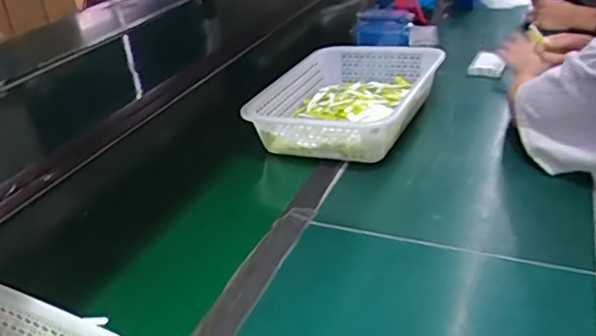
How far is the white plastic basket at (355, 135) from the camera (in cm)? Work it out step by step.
Edge pixels: (244, 104), (423, 104)
Actual size ≈ 32.0 cm
Size in pixels = 423 - 244 = 179 px
Focal length ≈ 570 px
Depth = focal length × actual size / size in pixels = 570 × 32.0 / 179 = 101.9 cm
